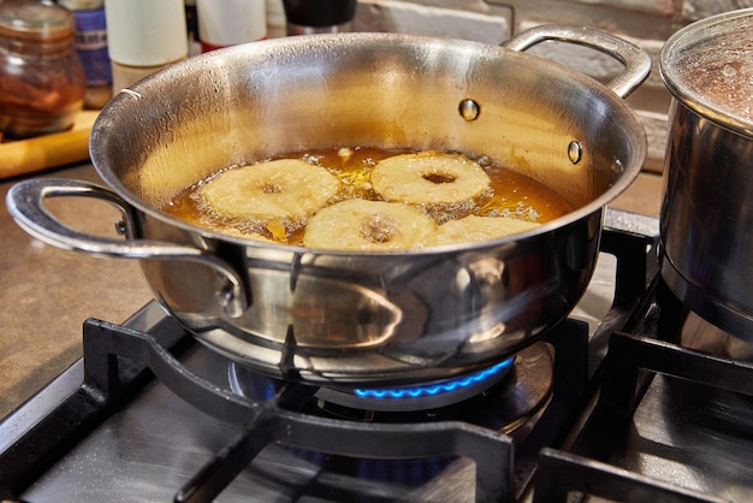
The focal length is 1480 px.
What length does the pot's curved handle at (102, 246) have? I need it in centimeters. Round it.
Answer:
In real life, the pot's curved handle at (102, 246) is about 11 cm long.
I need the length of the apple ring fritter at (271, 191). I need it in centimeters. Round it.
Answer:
The true length of the apple ring fritter at (271, 191), not its pixel size, is 7 cm.
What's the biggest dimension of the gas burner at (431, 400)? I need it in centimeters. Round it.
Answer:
The longest measurement of the gas burner at (431, 400) is around 15 cm.
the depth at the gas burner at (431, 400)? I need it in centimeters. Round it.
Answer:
In this image, the depth of the gas burner at (431, 400) is roughly 72 cm.
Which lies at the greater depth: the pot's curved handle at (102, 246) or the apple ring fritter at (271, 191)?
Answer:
Out of the pot's curved handle at (102, 246) and the apple ring fritter at (271, 191), the one further from the camera is the apple ring fritter.
